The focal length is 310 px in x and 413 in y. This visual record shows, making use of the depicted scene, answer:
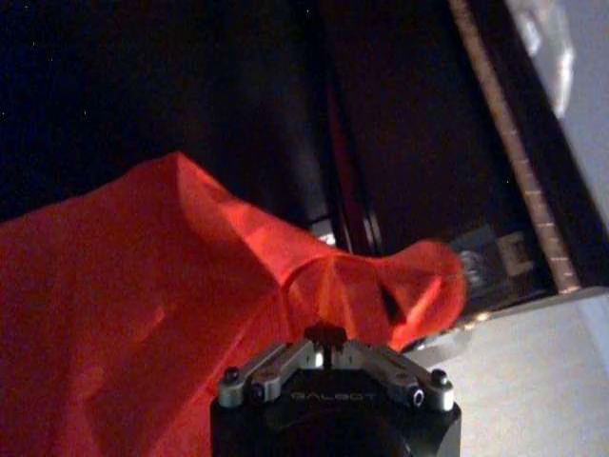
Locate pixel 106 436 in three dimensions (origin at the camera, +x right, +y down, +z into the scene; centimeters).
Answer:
(-14.3, 10.8, 21.7)

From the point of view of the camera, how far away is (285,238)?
0.835 feet

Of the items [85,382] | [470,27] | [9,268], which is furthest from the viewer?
[470,27]

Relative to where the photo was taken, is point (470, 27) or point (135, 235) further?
point (470, 27)

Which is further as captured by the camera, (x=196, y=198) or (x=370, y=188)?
(x=370, y=188)

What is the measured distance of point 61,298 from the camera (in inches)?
10.42

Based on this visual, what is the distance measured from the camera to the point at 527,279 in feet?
0.888

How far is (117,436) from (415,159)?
0.998 feet

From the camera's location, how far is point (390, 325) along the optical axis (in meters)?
0.253

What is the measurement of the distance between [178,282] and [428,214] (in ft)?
0.762

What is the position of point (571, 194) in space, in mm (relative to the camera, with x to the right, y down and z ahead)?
(228, -24, 268)

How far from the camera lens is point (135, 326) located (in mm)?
254

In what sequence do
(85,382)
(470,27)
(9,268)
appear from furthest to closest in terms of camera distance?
(470,27)
(9,268)
(85,382)

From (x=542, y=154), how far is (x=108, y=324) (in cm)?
39.2

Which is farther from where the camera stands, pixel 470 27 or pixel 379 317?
pixel 470 27

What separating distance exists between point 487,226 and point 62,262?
0.387m

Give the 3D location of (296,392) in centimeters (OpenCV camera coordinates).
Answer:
(-0.5, 5.2, 13.4)

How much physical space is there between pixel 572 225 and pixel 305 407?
0.271 metres

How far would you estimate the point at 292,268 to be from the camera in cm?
25.3

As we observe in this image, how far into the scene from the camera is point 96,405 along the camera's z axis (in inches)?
9.17

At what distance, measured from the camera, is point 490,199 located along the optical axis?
11.47 inches

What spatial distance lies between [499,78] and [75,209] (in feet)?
1.382

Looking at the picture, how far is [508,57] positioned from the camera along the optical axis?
305 mm
